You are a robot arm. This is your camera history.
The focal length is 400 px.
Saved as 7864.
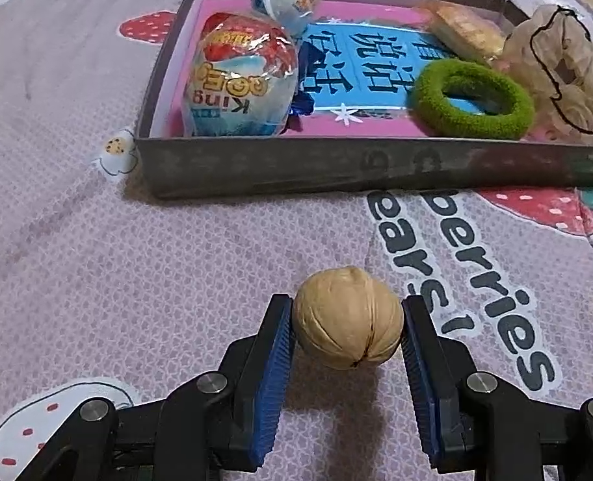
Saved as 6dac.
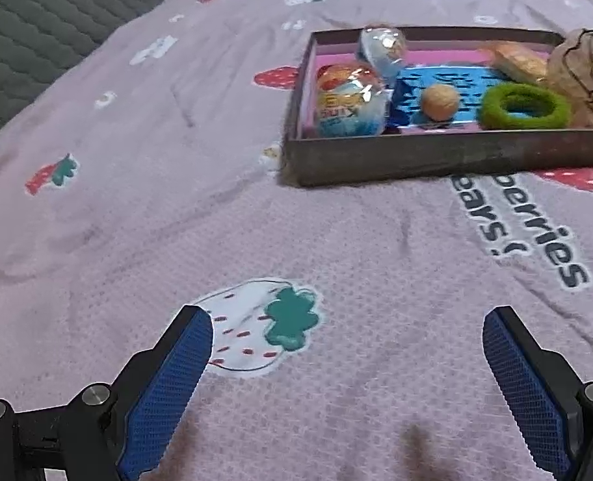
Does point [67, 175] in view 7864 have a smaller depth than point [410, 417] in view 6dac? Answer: No
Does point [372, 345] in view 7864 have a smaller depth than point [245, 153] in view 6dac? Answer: Yes
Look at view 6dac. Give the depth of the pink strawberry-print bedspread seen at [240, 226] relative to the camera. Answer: 25.4cm
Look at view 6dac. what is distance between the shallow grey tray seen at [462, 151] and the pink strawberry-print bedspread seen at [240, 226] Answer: 15.8cm
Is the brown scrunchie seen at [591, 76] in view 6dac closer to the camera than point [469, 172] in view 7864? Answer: No
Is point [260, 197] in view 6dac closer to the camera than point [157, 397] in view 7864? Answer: No
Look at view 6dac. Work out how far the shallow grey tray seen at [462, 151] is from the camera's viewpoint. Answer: 25.7cm
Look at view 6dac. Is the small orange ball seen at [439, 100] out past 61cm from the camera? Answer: No
